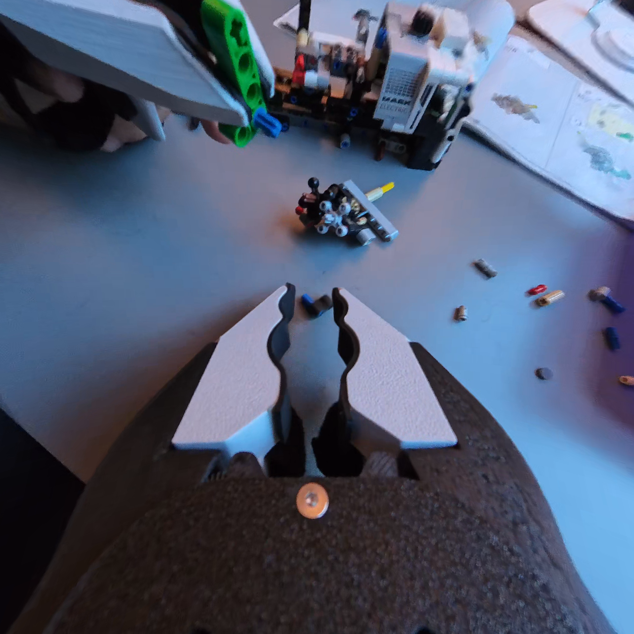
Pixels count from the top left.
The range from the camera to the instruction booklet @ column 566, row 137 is 25.9 cm.
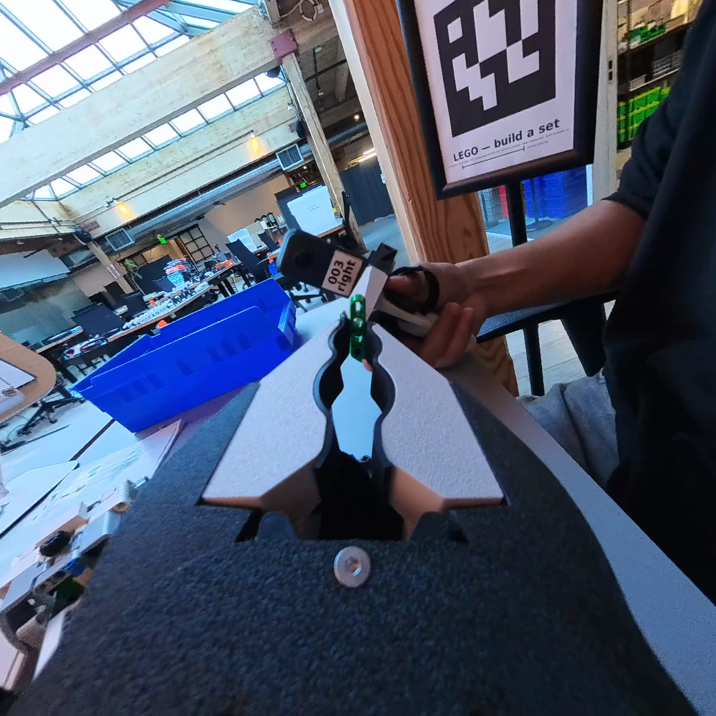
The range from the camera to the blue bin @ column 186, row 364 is 42.0 cm.
